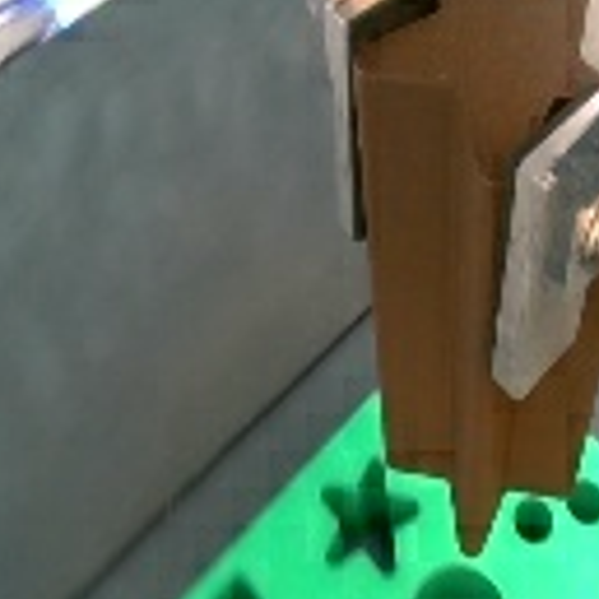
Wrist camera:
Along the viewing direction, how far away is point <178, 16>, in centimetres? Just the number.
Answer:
47.1
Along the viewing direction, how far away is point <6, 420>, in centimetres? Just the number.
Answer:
42.7
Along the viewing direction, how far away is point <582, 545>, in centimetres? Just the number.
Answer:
36.5
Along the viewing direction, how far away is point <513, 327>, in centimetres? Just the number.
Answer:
12.5
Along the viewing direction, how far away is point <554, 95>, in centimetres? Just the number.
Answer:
12.9
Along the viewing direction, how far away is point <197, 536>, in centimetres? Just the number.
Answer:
45.3
